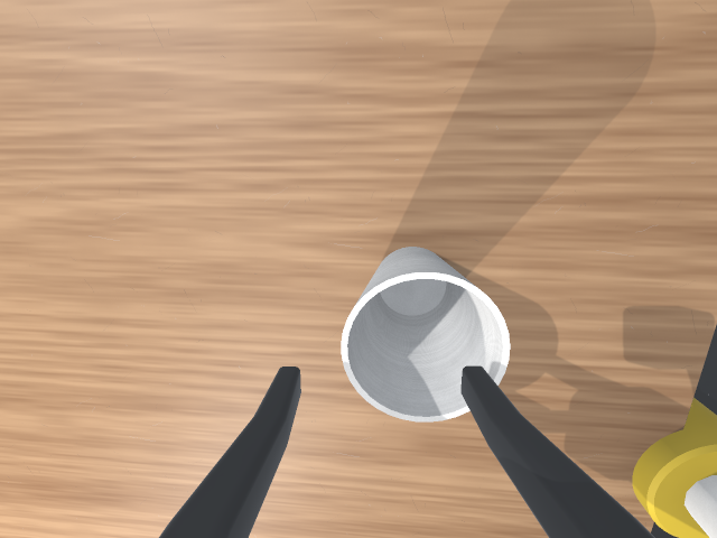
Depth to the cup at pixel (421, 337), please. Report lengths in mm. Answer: 231 mm
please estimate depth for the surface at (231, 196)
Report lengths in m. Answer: 0.25 m
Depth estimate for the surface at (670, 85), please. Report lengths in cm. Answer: 21 cm
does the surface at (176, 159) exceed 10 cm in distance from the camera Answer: yes
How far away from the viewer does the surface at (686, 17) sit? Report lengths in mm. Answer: 199 mm
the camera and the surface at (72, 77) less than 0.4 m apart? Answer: yes
